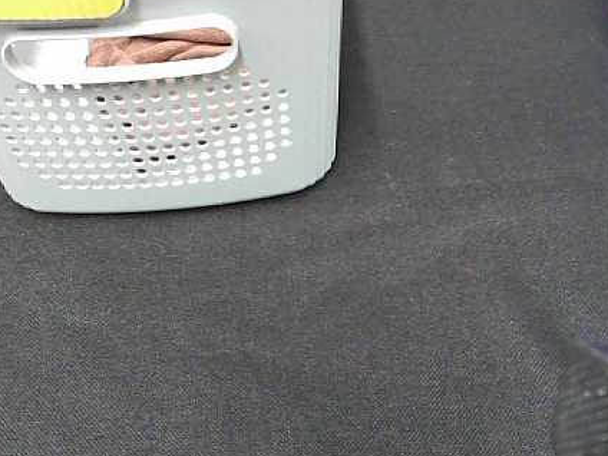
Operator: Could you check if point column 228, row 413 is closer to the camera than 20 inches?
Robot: yes
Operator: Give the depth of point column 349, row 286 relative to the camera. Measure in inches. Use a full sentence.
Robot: The range from the camera to point column 349, row 286 is 15.8 inches.
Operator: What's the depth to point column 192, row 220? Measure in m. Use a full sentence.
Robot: The distance from the camera to point column 192, row 220 is 0.439 metres.
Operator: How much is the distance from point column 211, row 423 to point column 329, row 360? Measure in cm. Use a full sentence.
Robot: Point column 211, row 423 and point column 329, row 360 sit about 6.8 centimetres from each other.
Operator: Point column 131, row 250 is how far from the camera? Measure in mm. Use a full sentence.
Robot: From where the picture was taken, point column 131, row 250 is about 427 millimetres away.
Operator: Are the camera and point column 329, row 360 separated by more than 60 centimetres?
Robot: no
